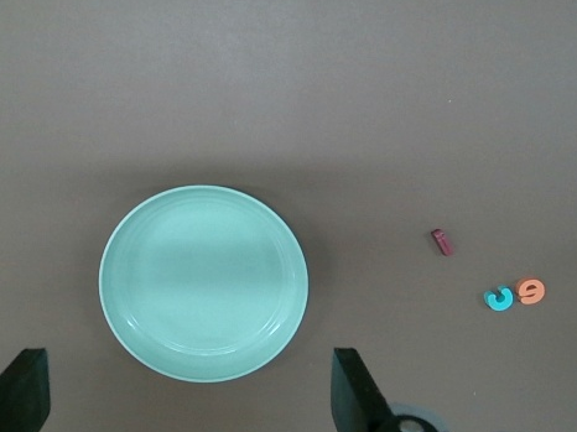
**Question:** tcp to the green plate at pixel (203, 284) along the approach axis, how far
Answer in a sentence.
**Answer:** To be level with the green plate at pixel (203, 284), the gripper must still advance 30.8 cm.

